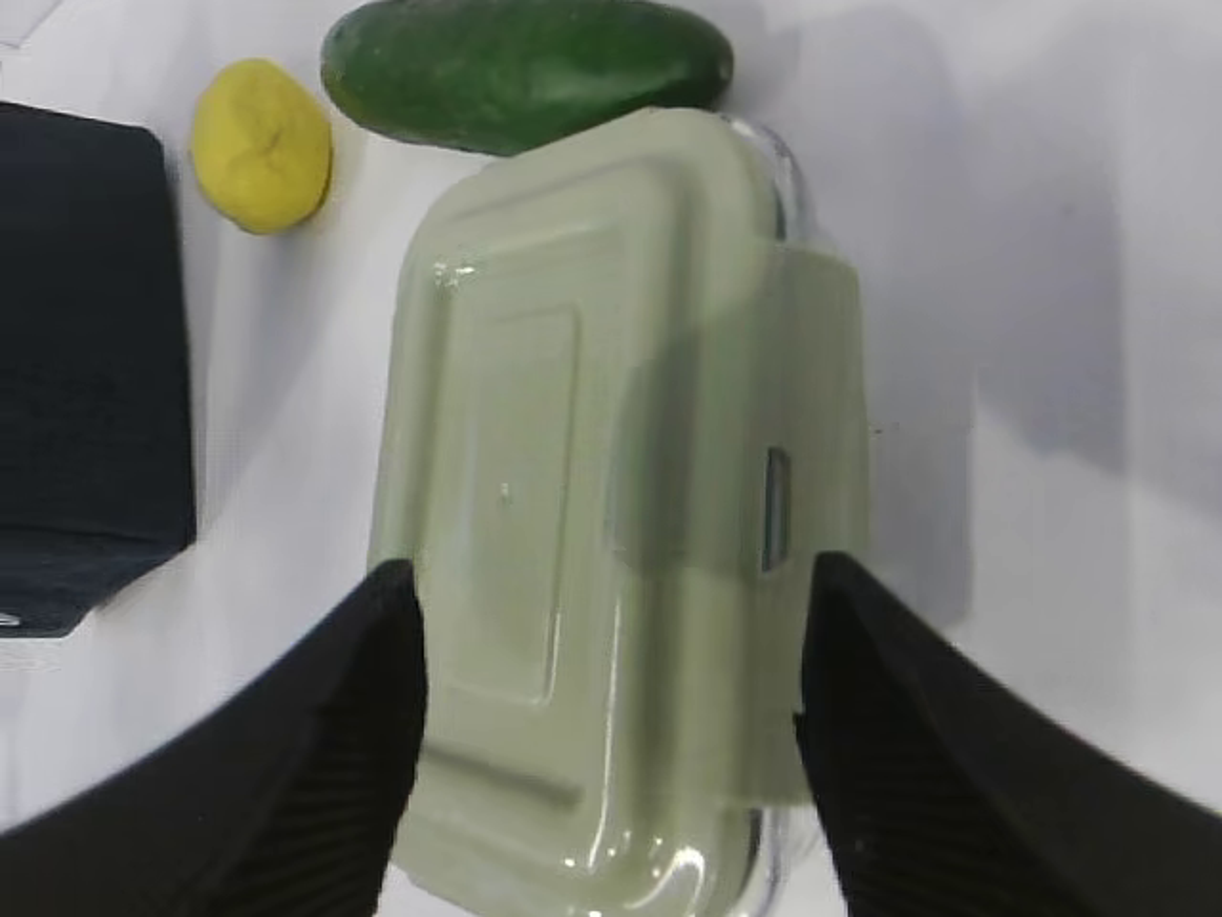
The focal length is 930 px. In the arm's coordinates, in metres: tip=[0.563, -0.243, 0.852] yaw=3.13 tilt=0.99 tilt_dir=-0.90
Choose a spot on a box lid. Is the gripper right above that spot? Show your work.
Box lid: at (611, 554)
Where the gripper would land: (713, 628)
Offset right in the picture ≈ -0.017 m
Offset up in the picture ≈ 0.012 m
Picture right, in the arm's axes = (cos(yaw), sin(yaw)) = (cos(3.13), sin(3.13)) = (-1.000, 0.012)
Picture up, in the arm's axes = (-sin(yaw), cos(yaw)) = (-0.012, -1.000)
Move = offset right · picture right + offset up · picture up = -0.017 · (-1.000, 0.012) + 0.012 · (-0.012, -1.000) = (0.017, -0.012) m
New position = tip + move = (0.563, -0.243) + (0.017, -0.012) = (0.580, -0.255) m
Length of the move = √(0.017² + (-0.012)²) = 0.021 m
Lined up (within 0.02 m)? 0.021 ≥ 0.02, so no
